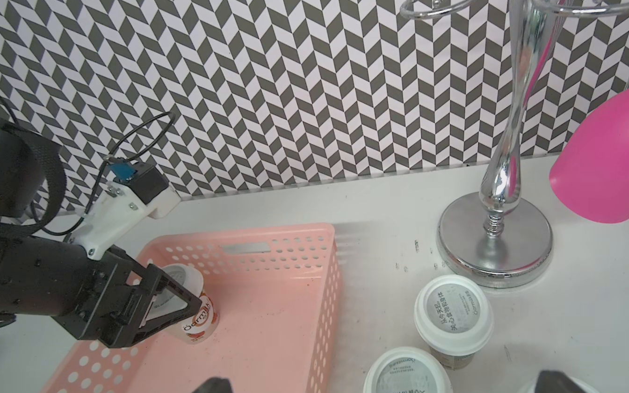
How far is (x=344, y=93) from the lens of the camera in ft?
1.622

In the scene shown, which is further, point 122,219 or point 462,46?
point 462,46

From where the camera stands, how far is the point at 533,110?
45.6 cm

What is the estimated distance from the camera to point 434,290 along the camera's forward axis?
291 mm

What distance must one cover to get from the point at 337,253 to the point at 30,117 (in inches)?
22.72

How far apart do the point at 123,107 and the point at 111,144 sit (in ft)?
0.283

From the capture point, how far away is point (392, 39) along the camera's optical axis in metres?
0.438

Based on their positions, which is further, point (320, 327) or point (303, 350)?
point (303, 350)

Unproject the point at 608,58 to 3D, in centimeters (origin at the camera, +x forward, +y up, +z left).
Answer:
(39.5, 18.8, -42.2)

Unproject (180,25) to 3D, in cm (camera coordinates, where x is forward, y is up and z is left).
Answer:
(48.5, 22.5, 18.3)

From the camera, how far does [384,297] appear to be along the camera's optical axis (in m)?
0.379

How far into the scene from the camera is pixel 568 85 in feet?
1.400

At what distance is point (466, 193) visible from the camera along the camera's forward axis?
1.547ft

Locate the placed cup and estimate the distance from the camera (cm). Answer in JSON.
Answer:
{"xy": [196, 325], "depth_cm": 39.2}

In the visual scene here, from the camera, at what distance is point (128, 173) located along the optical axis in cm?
31.9

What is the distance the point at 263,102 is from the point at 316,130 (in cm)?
9.4

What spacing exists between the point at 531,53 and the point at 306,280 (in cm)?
34.4

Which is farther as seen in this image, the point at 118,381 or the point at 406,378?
the point at 118,381
